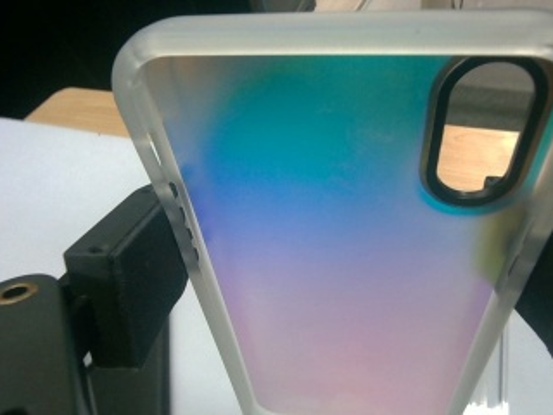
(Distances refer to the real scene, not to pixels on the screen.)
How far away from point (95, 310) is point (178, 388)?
217 mm

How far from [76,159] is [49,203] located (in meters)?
0.065

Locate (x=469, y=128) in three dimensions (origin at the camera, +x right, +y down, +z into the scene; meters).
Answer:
(0.197, -0.081, 0.369)

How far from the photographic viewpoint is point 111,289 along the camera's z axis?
72mm

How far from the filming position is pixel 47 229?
39.9 cm

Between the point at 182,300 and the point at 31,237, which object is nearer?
the point at 182,300

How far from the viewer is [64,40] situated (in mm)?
1341

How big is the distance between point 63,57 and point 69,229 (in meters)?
1.226

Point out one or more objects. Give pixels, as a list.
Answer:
- phone case (348,260)

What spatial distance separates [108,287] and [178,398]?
0.724 feet

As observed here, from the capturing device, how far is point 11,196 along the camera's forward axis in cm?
44.8

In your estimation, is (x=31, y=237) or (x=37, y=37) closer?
(x=31, y=237)

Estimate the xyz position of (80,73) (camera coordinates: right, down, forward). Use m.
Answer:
(-0.713, -0.490, 1.426)

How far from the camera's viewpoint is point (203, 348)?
0.276m

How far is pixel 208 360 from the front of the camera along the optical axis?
0.269 m

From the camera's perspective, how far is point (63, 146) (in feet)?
1.594

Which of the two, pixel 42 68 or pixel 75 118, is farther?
pixel 42 68

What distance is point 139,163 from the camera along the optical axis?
0.430 metres
